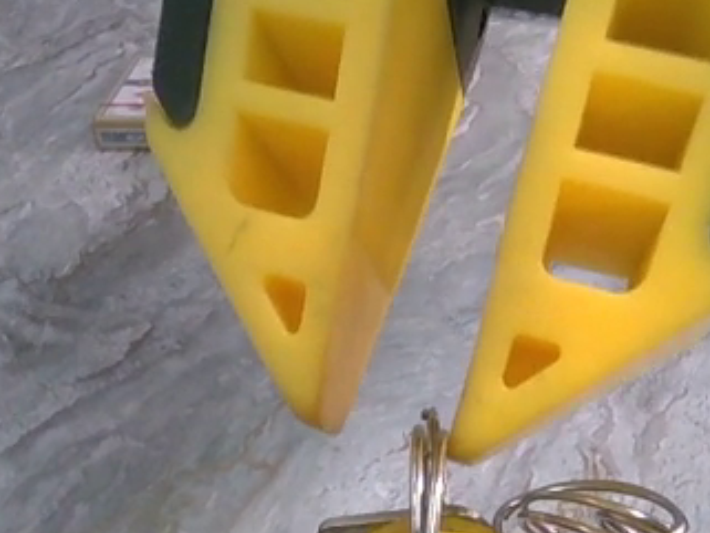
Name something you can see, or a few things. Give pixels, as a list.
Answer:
- thin wire ring (427, 472)

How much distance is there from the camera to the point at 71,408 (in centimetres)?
34.1

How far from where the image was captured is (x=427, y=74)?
112 mm

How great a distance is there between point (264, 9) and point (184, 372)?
277mm

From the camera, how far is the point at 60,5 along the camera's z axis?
665 mm

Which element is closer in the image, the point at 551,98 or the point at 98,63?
the point at 551,98

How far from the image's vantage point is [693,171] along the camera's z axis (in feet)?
0.27

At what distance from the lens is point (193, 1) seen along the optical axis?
9.4cm

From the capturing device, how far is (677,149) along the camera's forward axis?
88mm

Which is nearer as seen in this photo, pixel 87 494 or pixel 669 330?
pixel 669 330

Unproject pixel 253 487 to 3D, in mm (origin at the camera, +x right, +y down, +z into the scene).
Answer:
(-35, 78, 308)

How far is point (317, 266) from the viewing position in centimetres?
9.2

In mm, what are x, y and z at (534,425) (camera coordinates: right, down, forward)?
(19, 16, 89)

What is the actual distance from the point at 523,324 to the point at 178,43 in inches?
1.86

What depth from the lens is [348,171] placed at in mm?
91

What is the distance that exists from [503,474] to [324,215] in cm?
23.5

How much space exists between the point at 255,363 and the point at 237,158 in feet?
0.87
